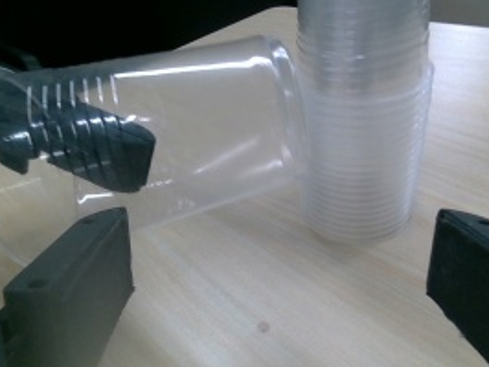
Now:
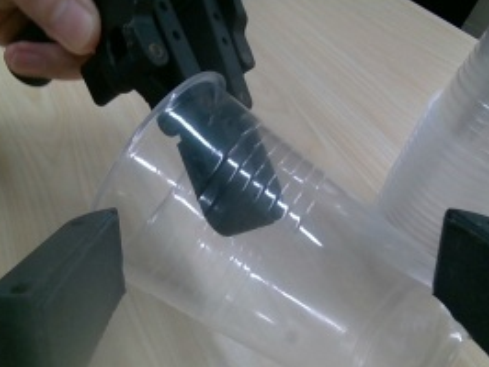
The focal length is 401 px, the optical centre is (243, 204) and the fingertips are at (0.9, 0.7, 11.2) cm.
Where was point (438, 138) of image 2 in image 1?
[311, 101]
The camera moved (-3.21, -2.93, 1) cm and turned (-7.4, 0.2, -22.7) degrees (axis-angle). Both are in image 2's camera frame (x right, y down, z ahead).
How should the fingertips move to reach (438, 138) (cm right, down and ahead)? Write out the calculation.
Match in image 1: (311, 101)
Lens distortion: small
Corrected for the turn = (311, 101) rotated by (7.4, -0.2, 22.7) degrees = (358, 81)
Disparity in x = 358 − 438 = -80 px
Pixels from centre = 358 − 243 = 115 px
Depth = (focal length × move right − pixels from centre × move ahead) / disparity = (401 × (-3.21) − 115 × 1) / (-80) = (-1287.21 − 115) / (-80) = -1402.21 / (-80) = 17.5 cm
Right of the camera = (x − centre x) × depth / focal length = (438 − 243) × 17.5 / 401 = 8.5 cm
Down from the camera = (y − centre y) × depth / focal length = (138 − 204) × 17.5 / 401 = -2.9 cm
Offset = (right, down, depth) − fingertips = (8.5, -2.9, 17.5) − (0.9, 0.7, 11.2) = (7.6, -3.6, 6.3) cm
Between the fingers? no
